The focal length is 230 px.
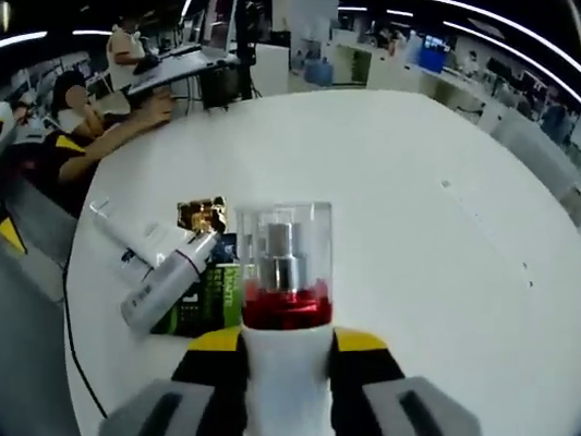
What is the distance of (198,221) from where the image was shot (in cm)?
25.6

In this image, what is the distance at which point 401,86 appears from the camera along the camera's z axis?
2.07 meters

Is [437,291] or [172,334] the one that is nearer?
[172,334]

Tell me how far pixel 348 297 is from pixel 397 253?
8.0 cm

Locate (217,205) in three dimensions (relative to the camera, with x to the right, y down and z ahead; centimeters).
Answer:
(-9.0, -1.6, 27.4)

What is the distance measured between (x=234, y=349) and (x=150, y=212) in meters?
0.26

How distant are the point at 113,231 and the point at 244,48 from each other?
568 millimetres

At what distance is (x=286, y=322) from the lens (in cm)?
8.6

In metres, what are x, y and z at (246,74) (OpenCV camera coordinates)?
(-0.135, -0.452, 0.610)

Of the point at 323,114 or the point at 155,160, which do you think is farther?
the point at 323,114

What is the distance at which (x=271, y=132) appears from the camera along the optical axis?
1.365 feet

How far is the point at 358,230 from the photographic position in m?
0.25

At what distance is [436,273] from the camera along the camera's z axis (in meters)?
0.21

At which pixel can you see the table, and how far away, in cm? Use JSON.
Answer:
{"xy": [435, 240], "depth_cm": 24.4}

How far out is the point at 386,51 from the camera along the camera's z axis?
2.39 meters

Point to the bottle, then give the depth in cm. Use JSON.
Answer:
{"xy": [286, 294], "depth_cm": 8.9}

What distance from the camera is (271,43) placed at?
3.35 m

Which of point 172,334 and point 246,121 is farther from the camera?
point 246,121

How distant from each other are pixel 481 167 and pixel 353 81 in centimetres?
363.6
